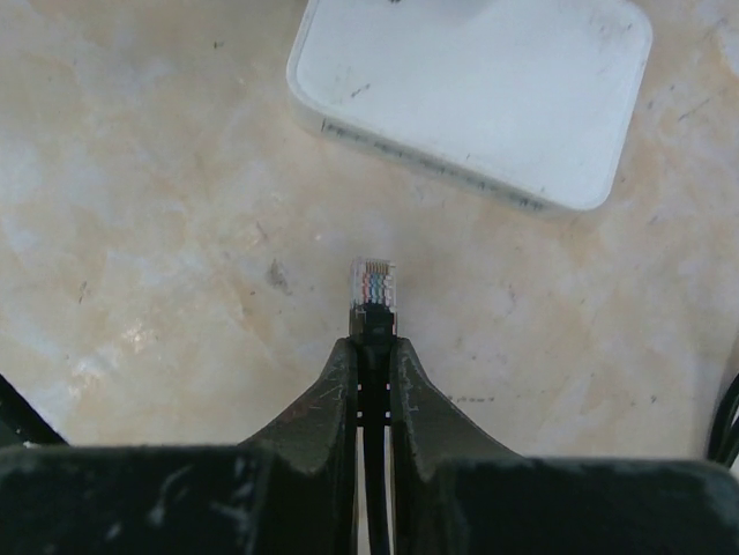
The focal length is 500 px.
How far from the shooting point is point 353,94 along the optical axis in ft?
0.456

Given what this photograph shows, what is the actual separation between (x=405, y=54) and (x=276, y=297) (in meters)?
0.081

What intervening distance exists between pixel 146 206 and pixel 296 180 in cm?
4.5

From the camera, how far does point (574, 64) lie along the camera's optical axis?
0.488ft

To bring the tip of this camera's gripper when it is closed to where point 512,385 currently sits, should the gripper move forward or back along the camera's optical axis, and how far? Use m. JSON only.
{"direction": "forward", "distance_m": 0.022}

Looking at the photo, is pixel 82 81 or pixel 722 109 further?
pixel 722 109

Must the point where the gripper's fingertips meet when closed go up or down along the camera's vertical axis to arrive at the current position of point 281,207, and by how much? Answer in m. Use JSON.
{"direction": "up", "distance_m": 0.043}

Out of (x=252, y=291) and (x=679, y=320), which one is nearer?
(x=252, y=291)

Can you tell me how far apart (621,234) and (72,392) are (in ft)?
0.615

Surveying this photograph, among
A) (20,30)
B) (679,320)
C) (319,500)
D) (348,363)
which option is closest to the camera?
(319,500)

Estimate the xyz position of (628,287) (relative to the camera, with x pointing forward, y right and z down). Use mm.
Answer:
(177, 95, 4)

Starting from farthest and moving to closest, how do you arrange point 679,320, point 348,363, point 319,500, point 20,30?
point 679,320
point 20,30
point 348,363
point 319,500

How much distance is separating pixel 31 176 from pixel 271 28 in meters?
0.083

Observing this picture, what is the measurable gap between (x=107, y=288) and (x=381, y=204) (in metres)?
0.087

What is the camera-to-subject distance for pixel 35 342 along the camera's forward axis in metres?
0.148

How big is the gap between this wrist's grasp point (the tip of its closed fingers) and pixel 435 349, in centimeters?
2.6

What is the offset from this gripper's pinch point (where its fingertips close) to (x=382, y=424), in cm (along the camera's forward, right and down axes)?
(-3.7, 0.0, 1.1)

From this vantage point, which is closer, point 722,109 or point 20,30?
point 20,30

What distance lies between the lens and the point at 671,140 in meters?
0.180

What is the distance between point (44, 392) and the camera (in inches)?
5.82

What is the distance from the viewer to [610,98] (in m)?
0.151

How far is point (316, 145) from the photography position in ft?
0.525

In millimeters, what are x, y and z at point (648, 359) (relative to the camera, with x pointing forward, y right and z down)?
(179, 103, 30)

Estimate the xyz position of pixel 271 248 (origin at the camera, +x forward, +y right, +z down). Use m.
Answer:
(0.158, -0.030, -0.009)

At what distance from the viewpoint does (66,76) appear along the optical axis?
149 mm

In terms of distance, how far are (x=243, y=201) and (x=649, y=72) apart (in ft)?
0.502

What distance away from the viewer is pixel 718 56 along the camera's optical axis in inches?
7.20
